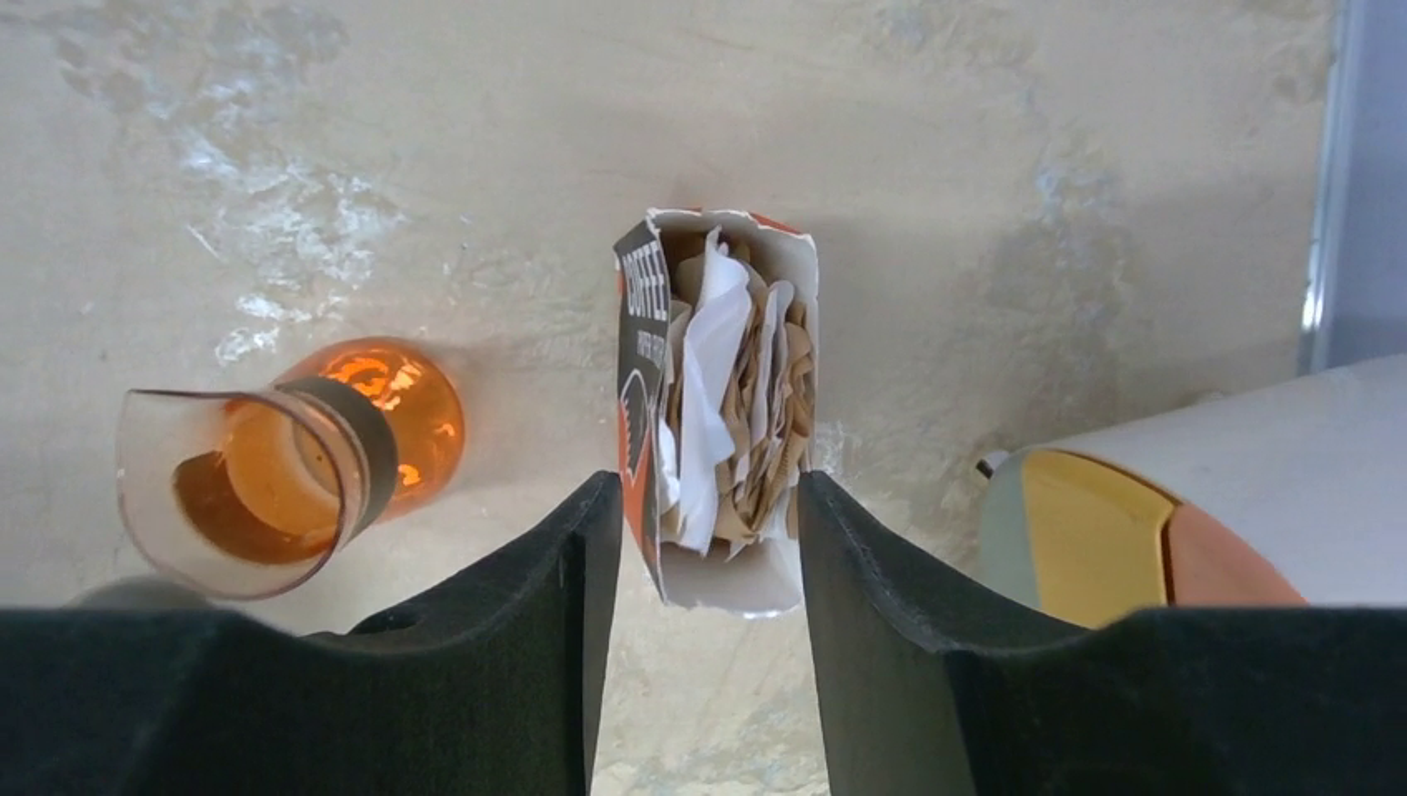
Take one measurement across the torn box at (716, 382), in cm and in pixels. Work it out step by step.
True size ≈ 13.7 cm
Edges: (716, 211), (716, 607)
Size in the image = 607 - 211 = 396 px
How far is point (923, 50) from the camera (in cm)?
35.9
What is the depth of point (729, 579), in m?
0.255
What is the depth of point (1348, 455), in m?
0.227
